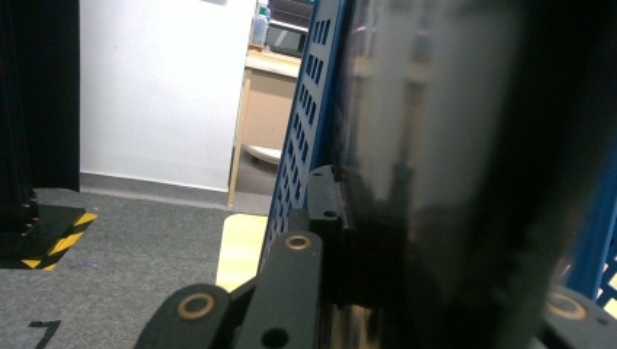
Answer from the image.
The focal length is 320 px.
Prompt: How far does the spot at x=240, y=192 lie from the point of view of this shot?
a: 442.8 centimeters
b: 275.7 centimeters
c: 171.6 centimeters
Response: c

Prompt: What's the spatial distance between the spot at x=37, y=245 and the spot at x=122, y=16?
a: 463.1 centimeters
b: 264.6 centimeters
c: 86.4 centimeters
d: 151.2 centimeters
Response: c

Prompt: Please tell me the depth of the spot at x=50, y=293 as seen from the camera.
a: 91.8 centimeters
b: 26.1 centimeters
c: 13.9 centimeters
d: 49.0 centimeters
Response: a

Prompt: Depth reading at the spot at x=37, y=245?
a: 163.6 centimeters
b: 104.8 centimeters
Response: b

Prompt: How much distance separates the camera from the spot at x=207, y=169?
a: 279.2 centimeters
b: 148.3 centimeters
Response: b

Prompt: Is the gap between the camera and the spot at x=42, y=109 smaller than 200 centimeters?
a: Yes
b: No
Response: a

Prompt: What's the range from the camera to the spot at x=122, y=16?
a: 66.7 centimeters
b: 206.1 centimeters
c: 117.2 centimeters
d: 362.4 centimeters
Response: c

